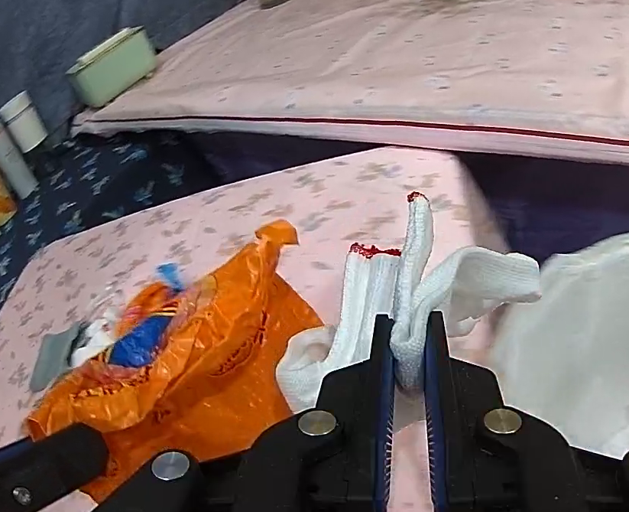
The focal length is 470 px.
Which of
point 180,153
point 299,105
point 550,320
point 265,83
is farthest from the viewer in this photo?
point 180,153

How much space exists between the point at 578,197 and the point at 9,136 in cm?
116.1

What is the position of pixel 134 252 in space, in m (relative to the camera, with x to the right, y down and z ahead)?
(-0.220, 0.000, 0.546)

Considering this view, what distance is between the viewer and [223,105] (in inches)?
25.97

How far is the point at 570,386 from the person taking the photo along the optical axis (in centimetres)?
34.0

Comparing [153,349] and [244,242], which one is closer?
[153,349]

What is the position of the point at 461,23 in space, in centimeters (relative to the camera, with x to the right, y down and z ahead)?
(20.6, -34.2, 61.2)

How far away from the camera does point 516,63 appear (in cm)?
47.7

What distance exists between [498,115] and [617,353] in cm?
24.9

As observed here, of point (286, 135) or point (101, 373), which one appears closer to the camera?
point (101, 373)

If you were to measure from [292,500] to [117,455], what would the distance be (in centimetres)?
10.6

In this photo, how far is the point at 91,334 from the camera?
1.487 feet

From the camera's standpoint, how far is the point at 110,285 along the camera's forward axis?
1.694ft

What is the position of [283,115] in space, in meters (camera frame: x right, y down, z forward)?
(-0.042, -0.176, 0.583)

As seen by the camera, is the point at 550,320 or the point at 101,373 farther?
the point at 550,320

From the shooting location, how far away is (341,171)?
50.8 cm

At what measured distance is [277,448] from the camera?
0.254 feet

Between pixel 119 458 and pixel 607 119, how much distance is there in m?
0.432

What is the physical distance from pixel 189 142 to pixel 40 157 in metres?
0.431

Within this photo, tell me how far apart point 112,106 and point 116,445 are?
3.041 ft

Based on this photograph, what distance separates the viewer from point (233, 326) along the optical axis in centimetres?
17.0

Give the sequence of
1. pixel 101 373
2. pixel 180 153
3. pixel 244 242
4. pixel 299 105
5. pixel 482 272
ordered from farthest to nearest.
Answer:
1. pixel 180 153
2. pixel 299 105
3. pixel 244 242
4. pixel 101 373
5. pixel 482 272

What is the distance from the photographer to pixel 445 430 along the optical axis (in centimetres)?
7.9
